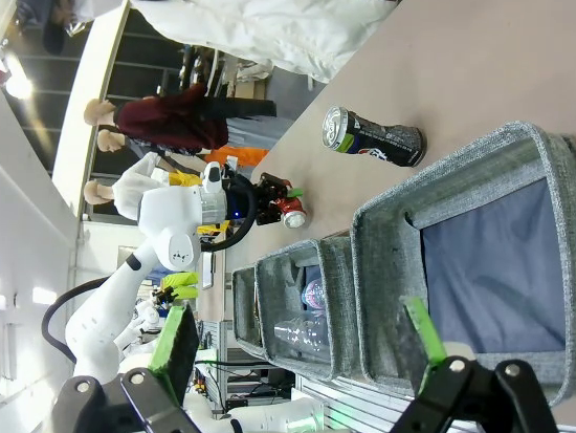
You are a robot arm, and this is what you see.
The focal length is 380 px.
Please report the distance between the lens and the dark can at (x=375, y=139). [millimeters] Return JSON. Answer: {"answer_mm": 463}
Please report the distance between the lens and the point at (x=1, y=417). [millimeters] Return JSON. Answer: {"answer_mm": 2138}
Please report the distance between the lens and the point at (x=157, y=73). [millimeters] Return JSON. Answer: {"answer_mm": 5524}
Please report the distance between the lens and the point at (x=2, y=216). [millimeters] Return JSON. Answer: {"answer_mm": 2645}
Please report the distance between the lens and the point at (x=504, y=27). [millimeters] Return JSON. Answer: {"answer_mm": 345}
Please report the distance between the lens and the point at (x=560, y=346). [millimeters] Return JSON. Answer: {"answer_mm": 263}
